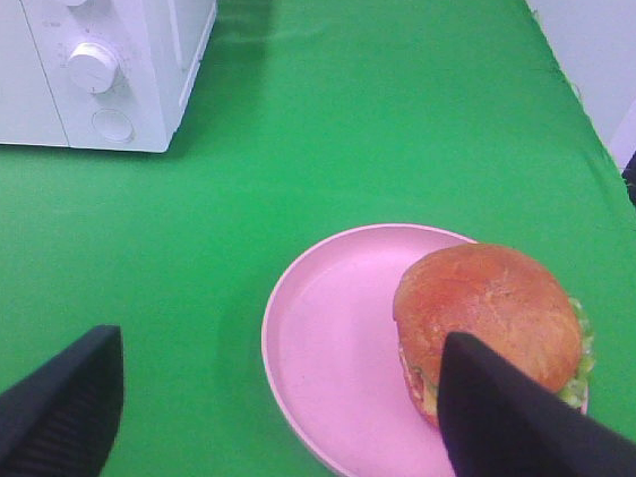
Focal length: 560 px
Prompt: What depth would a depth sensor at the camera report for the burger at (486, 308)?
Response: 30.0 cm

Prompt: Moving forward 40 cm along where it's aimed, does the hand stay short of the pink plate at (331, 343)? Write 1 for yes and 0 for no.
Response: 0

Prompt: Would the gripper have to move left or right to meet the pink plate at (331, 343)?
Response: right

